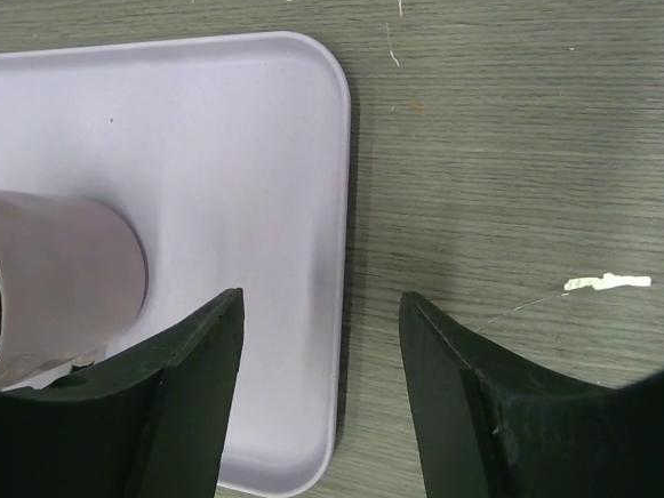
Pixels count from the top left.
**Question:** Find which of pixel (577, 89) and pixel (274, 316) lies farther from the camera. Reply in plain English.
**Answer:** For pixel (577, 89) versus pixel (274, 316), the deeper object is pixel (274, 316).

**Question:** Do you think pixel (312, 460) or pixel (429, 354) is closer to the camera? Reply in plain English.
**Answer:** Of pixel (312, 460) and pixel (429, 354), nearest the camera position is pixel (429, 354).

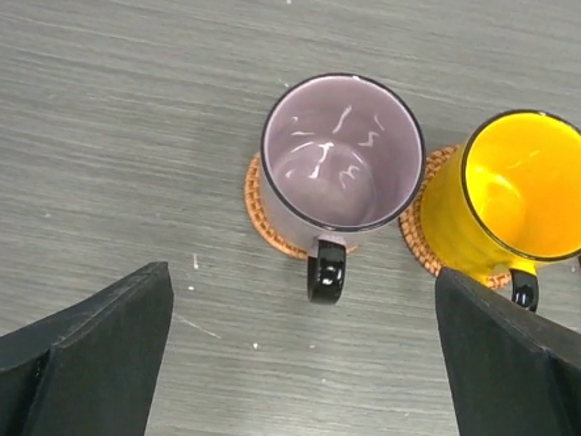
**Question:** Find which of pixel (512, 91) and pixel (335, 370) lies farther from the camera. Reply in plain English.
**Answer:** For pixel (512, 91) versus pixel (335, 370), the deeper object is pixel (512, 91).

**Question:** Do you think pixel (453, 3) or pixel (217, 331) is closer to the camera? Reply in plain English.
**Answer:** Of pixel (453, 3) and pixel (217, 331), nearest the camera position is pixel (217, 331).

